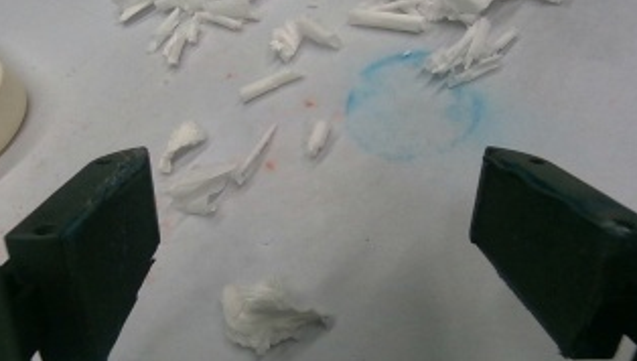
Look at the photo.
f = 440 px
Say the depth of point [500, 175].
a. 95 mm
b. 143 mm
a. 95 mm

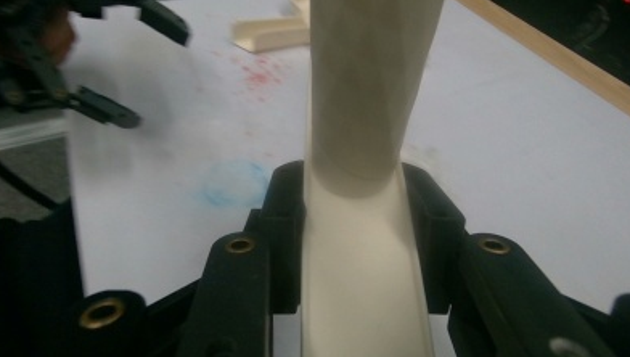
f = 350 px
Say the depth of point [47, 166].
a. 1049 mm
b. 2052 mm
a. 1049 mm

